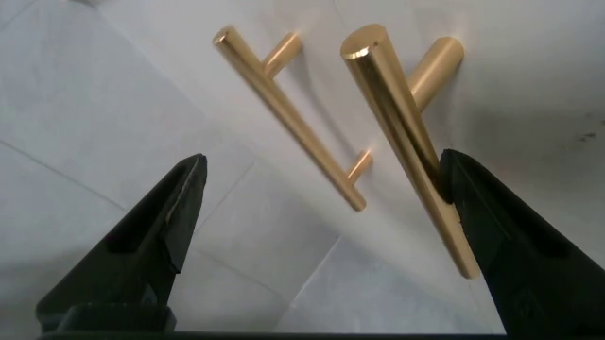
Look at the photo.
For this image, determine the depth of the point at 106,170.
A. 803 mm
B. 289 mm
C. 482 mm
C. 482 mm

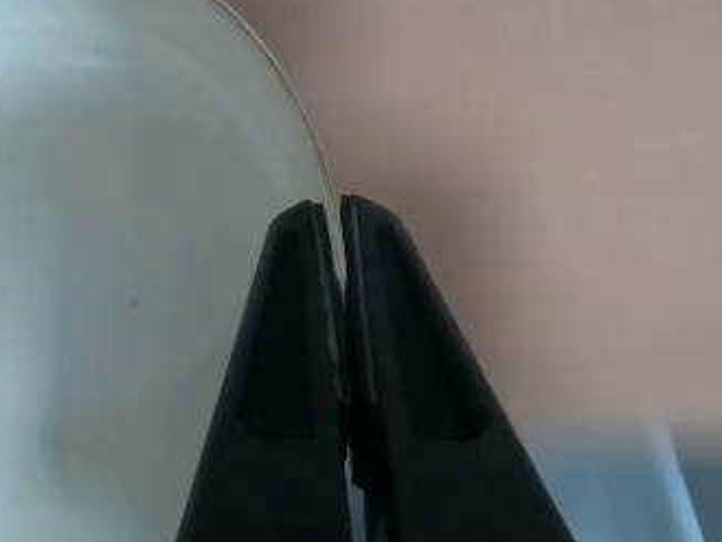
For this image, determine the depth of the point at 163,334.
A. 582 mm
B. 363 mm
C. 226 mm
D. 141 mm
D. 141 mm

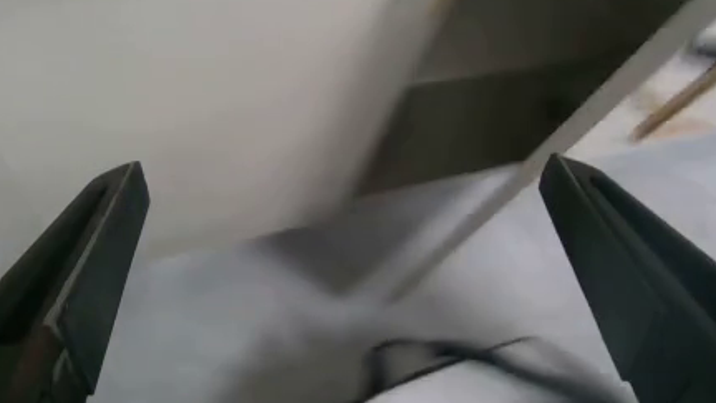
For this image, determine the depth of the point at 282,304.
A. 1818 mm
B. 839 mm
B. 839 mm

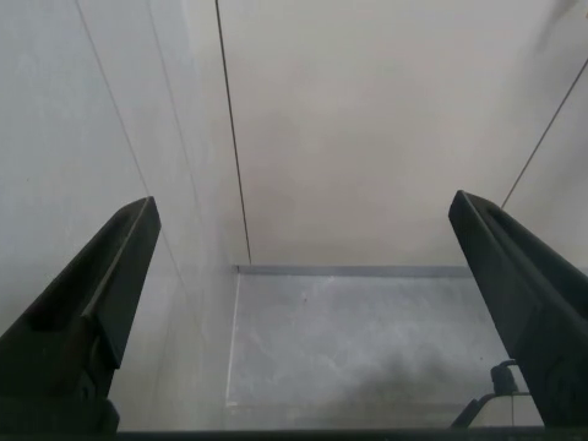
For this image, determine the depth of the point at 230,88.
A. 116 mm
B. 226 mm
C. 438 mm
C. 438 mm

